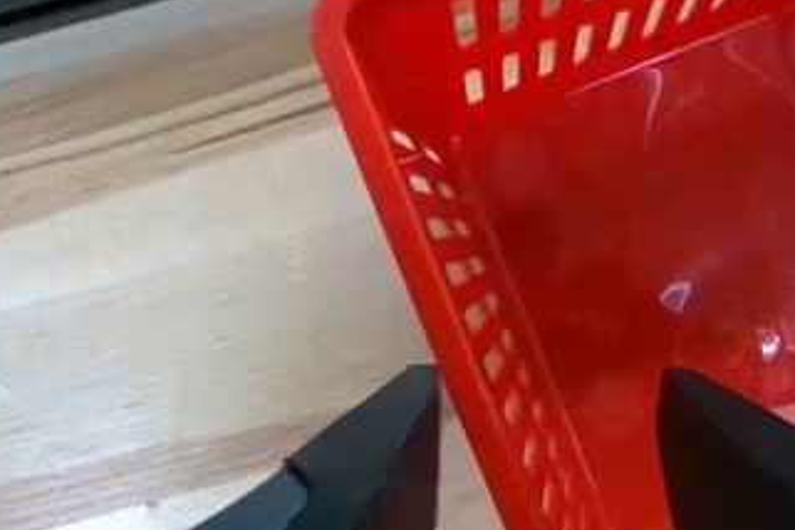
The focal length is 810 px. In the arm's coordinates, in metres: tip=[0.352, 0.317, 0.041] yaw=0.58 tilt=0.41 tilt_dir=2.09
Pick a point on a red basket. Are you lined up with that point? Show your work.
Red basket: pixel (781, 238)
Where the gripper would land: (539, 380)
Offset right in the image ≈ 0.049 m
Offset up in the image ≈ 0.027 m
Image right, in the arm's axes = (cos(yaw), sin(yaw)) = (cos(0.58), sin(0.58)) = (0.836, 0.548)
Image up, in the arm's axes = (-sin(yaw), cos(yaw)) = (-0.548, 0.836)
Move = offset right × image right + offset up × image up = 0.049 × (0.836, 0.548) + 0.027 × (-0.548, 0.836) = (0.026, 0.049) m
New position = tip + move = (0.352, 0.317) + (0.026, 0.049) = (0.378, 0.366) m
Distance to move = √(0.026² + 0.049²) = 0.055 m
Lined up (within 0.02 m)? 0.055 ≥ 0.02, so no
